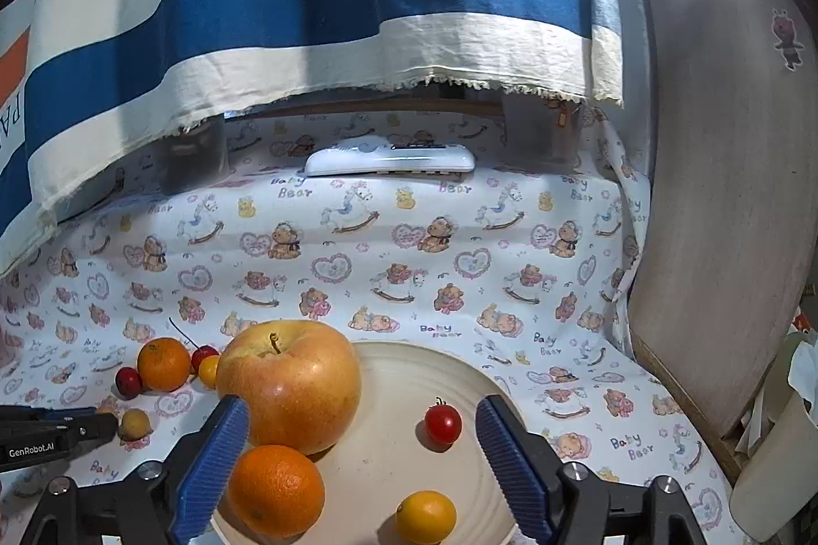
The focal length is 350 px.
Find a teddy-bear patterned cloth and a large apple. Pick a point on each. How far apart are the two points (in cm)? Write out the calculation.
Teddy-bear patterned cloth: pixel (504, 268), depth ≈ 31.8 cm
Large apple: pixel (294, 371), depth ≈ 17.0 cm
Difference in the image plane ≈ 18.3 cm
Depth difference = 31.8 - 17.0 = 14.8 cm
Distance = √(difference in the image plane² + depth difference²) = √(18.3² + 14.8²) = 23.5 cm
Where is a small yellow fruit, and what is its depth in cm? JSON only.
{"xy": [425, 518], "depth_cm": 14.1}
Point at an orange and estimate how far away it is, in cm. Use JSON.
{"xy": [275, 490], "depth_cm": 14.1}
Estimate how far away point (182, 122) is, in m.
0.192
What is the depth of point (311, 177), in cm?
28.4
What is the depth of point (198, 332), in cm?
34.2
